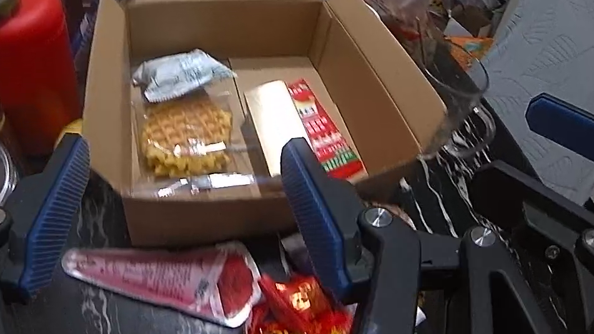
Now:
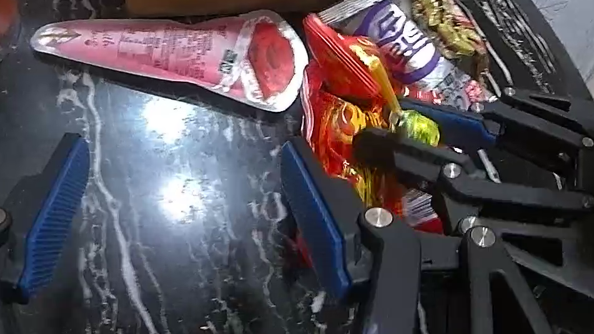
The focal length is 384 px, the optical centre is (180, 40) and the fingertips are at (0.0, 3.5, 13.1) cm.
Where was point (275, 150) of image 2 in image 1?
out of view
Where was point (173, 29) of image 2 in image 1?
[163, 263]
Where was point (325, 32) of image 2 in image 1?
[270, 284]
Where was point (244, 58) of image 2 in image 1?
[214, 285]
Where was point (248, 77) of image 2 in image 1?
[215, 300]
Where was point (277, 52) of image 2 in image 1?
[240, 279]
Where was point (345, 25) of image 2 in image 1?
[298, 256]
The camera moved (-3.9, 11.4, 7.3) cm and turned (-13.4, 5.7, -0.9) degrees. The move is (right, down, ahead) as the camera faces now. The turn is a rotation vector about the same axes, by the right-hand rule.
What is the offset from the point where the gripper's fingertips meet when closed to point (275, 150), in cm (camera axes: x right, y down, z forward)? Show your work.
Match in image 1: out of view, so can't triangulate
Estimated depth ~ 18.7 cm
Right of the camera ~ 4.9 cm
Down from the camera ~ 5.6 cm
From the fingertips = (right, down, depth) - fingertips = (4.9, 5.6, 18.7) - (0.0, 3.5, 13.1) = (4.9, 2.1, 5.6) cm
Between the fingers? no
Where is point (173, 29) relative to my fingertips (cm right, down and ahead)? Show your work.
Match in image 1: (163, 263)
Lens distortion: too large to triangulate
Estimated depth ~ 22.0 cm
Right of the camera = (x - centre x) * depth / focal length = (173 - 180) * 22.0 / 384 = -0.4 cm
Down from the camera = (y - centre y) * depth / focal length = (29 - 40) * 22.0 / 384 = -0.6 cm
From the fingertips = (right, down, depth) - fingertips = (-0.4, -0.6, 22.0) - (0.0, 3.5, 13.1) = (-0.4, -4.1, 8.9) cm
Between the fingers? no
